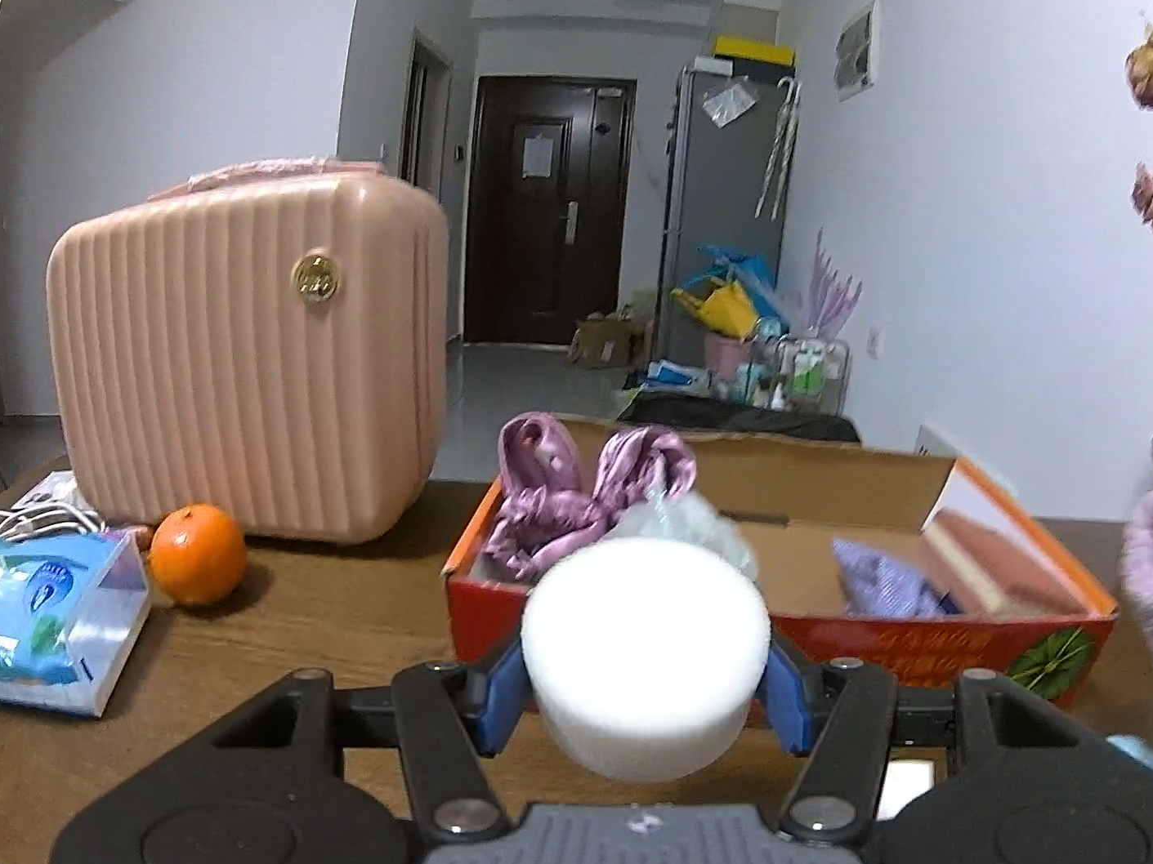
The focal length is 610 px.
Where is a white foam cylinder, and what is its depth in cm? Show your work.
Pixel: (643, 635)
Edges: (521, 636), (758, 683)
Span in the image = √((758 − 521)² + (683 − 636)²) = 242 px
True span ≈ 4.8 cm
Distance from the camera = focal length × true span / span in the image = 610 × 4.8 / 242 = 12.1 cm
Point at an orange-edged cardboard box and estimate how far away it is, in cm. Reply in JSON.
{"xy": [793, 496], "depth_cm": 46.8}
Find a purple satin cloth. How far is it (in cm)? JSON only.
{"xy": [548, 518], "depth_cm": 27.9}
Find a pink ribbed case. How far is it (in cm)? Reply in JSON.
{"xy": [203, 381], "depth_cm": 30.7}
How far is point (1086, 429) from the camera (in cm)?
84.0
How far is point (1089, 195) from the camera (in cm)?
77.1
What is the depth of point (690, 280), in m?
2.63
